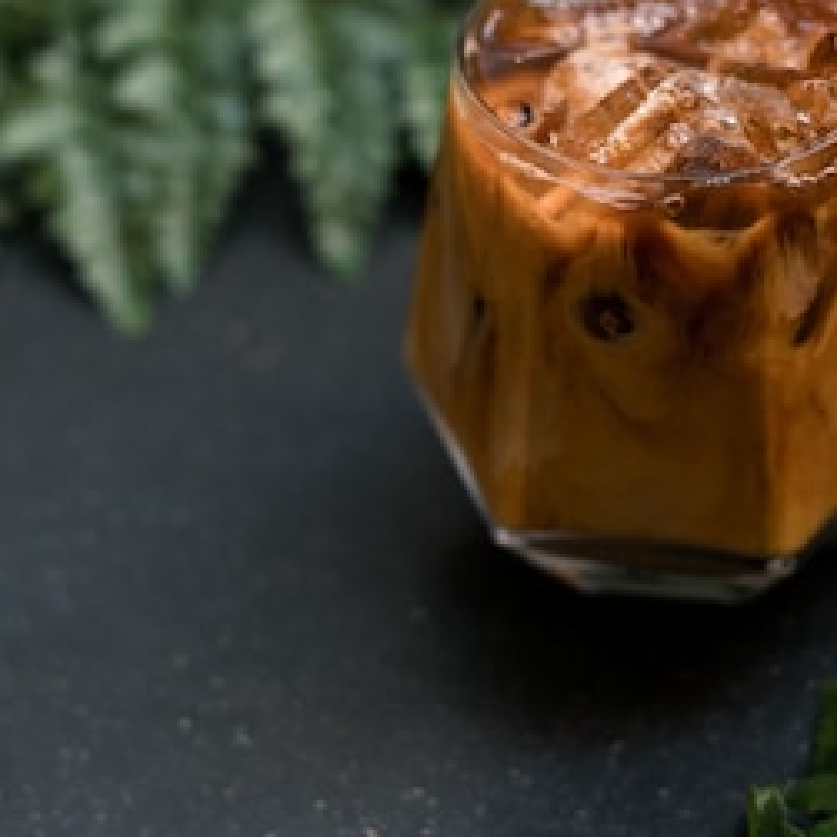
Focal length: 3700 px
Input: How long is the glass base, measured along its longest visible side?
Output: 0.049 m.
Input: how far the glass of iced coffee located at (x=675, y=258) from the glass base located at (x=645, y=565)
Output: 0.068 m.
